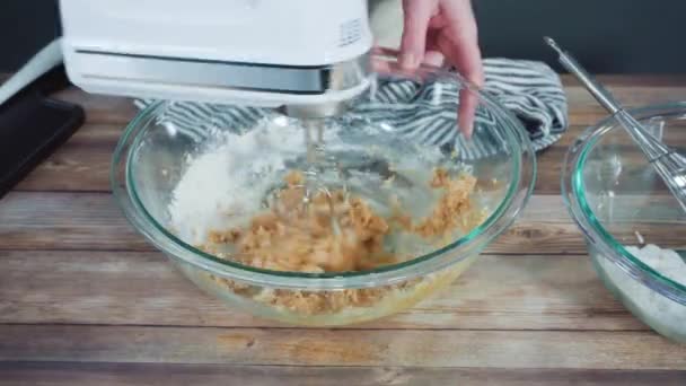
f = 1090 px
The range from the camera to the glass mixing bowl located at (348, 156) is 28.9in.
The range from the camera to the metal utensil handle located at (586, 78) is 25.9in.
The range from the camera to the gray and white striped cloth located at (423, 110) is 28.6in.
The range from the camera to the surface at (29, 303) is 25.4in.
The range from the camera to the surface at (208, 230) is 26.4in.
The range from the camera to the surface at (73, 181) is 29.0in.
